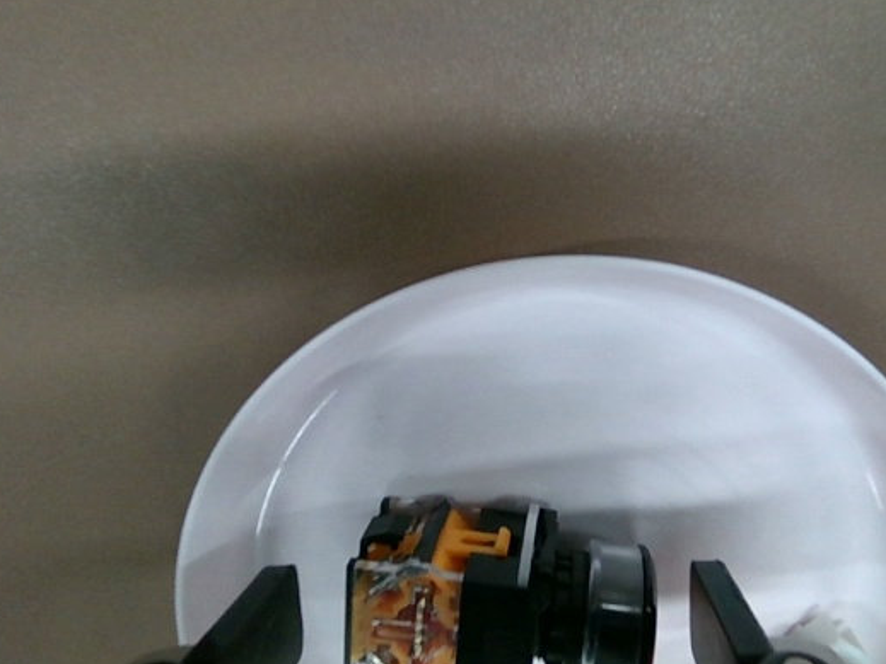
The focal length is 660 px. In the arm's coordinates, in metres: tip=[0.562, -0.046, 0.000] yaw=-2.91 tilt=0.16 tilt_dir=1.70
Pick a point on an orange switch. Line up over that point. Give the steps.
Orange switch: pixel (475, 606)
Going straight down, the gripper lands at: (494, 574)
Offset right in the image ≈ -0.002 m
Offset up in the image ≈ 0.009 m, after correcting for the viewing angle (in raw pixels, the point is below the landing spot)
Image right, in the arm's axes = (cos(yaw), sin(yaw)) = (cos(-2.91), sin(-2.91)) = (-0.973, -0.230)
Image up, in the arm's axes = (-sin(yaw), cos(yaw)) = (0.230, -0.973)
Move = offset right · image right + offset up · image up = -0.002 · (-0.973, -0.230) + 0.009 · (0.230, -0.973) = (0.004, -0.008) m
Target = tip + move = (0.562, -0.046) + (0.004, -0.008) = (0.566, -0.054) m
Length of the move = √(0.004² + (-0.008)²) = 0.009 m
Already lined up (within 0.02 m)? 0.009 < 0.02, so yes
